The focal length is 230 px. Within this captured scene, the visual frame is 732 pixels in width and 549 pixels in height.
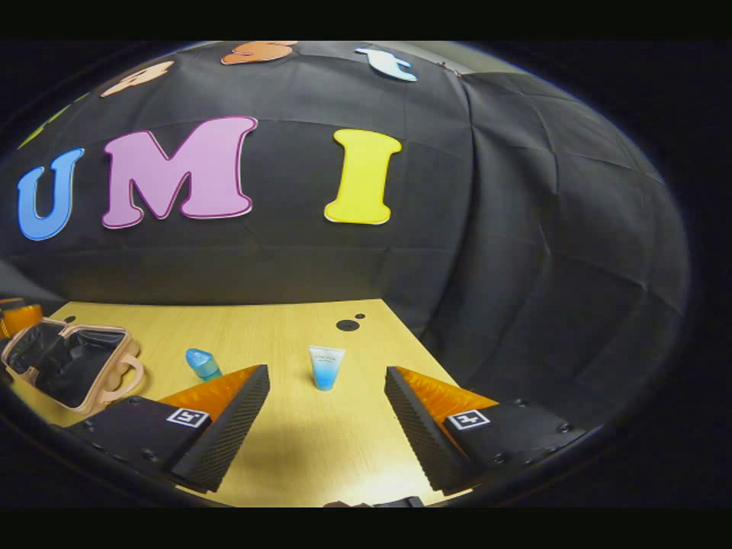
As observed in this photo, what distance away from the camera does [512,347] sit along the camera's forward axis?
22.28 inches

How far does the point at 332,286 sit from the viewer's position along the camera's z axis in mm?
598

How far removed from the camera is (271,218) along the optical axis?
1.444 feet

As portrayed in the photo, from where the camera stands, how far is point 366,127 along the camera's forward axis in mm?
400

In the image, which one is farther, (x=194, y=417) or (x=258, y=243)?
(x=258, y=243)

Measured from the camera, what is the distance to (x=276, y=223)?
450 millimetres

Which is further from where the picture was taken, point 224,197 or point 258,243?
point 258,243

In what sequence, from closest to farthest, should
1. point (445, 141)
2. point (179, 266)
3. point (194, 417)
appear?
point (194, 417) < point (179, 266) < point (445, 141)

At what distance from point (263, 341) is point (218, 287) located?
7.94 inches

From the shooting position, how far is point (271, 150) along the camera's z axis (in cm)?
35.8

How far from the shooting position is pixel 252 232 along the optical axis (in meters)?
0.440

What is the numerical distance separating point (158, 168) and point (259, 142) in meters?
0.225

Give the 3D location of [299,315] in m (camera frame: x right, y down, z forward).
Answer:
(-0.160, 0.112, 0.537)

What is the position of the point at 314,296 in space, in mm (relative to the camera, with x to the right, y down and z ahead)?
(-134, 66, 594)

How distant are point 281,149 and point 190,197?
0.215 m

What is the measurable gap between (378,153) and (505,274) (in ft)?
1.675

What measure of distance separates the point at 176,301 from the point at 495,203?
968mm

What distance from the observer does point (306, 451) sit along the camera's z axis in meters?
0.198

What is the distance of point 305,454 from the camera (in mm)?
192

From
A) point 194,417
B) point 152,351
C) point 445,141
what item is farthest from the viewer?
point 445,141

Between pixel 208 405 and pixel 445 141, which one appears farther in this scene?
pixel 445 141

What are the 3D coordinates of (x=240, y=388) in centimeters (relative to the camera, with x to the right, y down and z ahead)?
(-6.4, 6.8, 9.4)

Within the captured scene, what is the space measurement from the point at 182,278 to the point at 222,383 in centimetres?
48.5
